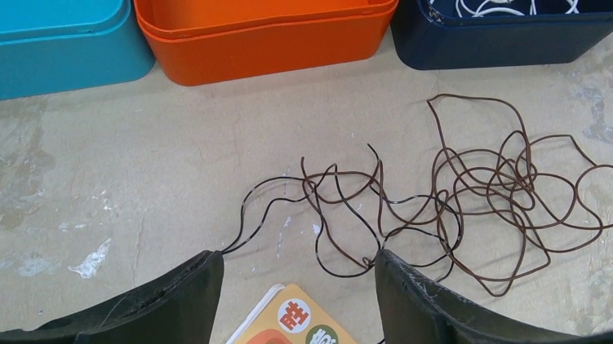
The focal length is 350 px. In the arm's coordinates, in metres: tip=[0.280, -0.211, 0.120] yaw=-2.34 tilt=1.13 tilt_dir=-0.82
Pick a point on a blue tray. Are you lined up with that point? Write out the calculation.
Blue tray: pixel (47, 46)
Where the gripper would land if lowered vertically: (288, 277)
Error right in the image ≈ -0.160 m
Error up in the image ≈ 0.138 m
Image right, in the arm's axes = (cos(yaw), sin(yaw)) = (cos(-2.34), sin(-2.34)) = (-0.696, -0.718)
Image up, in the arm's axes = (-sin(yaw), cos(yaw)) = (0.718, -0.696)
Move = error right · image right + error up · image up = -0.160 · (-0.696, -0.718) + 0.138 · (0.718, -0.696) = (0.210, 0.019) m
Goal = tip + move = (0.280, -0.211) + (0.210, 0.019) = (0.490, -0.192) m
Length of the move = √(0.210² + 0.019²) = 0.211 m
Lined up (within 0.02 m)? 0.211 ≥ 0.02, so no
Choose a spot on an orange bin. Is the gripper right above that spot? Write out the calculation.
Orange bin: pixel (218, 41)
Where the gripper would land if lowered vertically: (288, 277)
Error right in the image ≈ -0.054 m
Error up in the image ≈ 0.151 m
Image right, in the arm's axes = (cos(yaw), sin(yaw)) = (cos(-2.34), sin(-2.34)) = (-0.696, -0.718)
Image up, in the arm's axes = (-sin(yaw), cos(yaw)) = (0.718, -0.696)
Move = error right · image right + error up · image up = -0.054 · (-0.696, -0.718) + 0.151 · (0.718, -0.696) = (0.146, -0.066) m
Goal = tip + move = (0.280, -0.211) + (0.146, -0.066) = (0.426, -0.277) m
Length of the move = √(0.146² + (-0.066)²) = 0.160 m
Lined up (within 0.02 m)? 0.160 ≥ 0.02, so no
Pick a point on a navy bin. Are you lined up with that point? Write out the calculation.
Navy bin: pixel (444, 41)
Where the gripper would land if lowered vertically: (288, 277)
Error right in the image ≈ 0.112 m
Error up in the image ≈ 0.174 m
Image right, in the arm's axes = (cos(yaw), sin(yaw)) = (cos(-2.34), sin(-2.34)) = (-0.696, -0.718)
Image up, in the arm's axes = (-sin(yaw), cos(yaw)) = (0.718, -0.696)
Move = error right · image right + error up · image up = 0.112 · (-0.696, -0.718) + 0.174 · (0.718, -0.696) = (0.047, -0.202) m
Goal = tip + move = (0.280, -0.211) + (0.047, -0.202) = (0.327, -0.413) m
Length of the move = √(0.047² + (-0.202)²) = 0.207 m
Lined up (within 0.02 m)? 0.207 ≥ 0.02, so no
